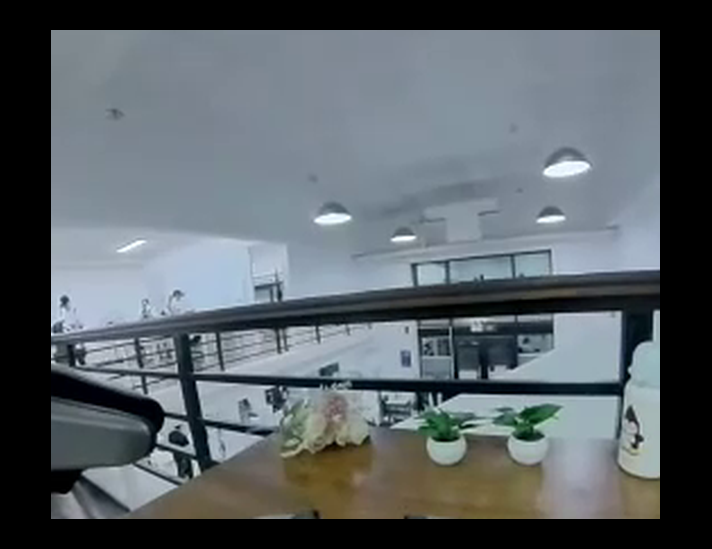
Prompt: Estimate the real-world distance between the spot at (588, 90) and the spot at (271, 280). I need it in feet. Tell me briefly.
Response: Around 16.3 ft, point to point.

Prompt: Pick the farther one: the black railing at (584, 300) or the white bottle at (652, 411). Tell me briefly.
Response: Farther: the black railing

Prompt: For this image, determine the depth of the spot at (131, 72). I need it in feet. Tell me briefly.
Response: About 9.0 ft from the camera.

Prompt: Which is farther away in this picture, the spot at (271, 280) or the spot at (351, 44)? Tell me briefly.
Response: Farther: the spot at (271, 280)

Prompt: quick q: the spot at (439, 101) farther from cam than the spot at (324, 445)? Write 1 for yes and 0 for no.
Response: 1

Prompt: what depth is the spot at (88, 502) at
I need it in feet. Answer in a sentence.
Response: I'd estimate 4.8 ft.

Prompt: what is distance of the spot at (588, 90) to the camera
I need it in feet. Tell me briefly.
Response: Roughly 10.3 ft.

